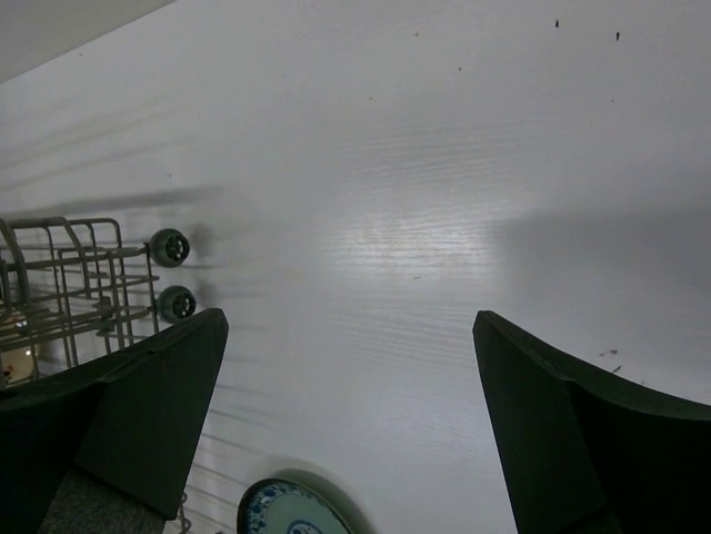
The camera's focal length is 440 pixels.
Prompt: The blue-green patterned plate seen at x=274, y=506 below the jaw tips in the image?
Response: yes

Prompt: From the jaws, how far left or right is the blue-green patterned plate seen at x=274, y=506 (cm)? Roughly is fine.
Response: left: 8

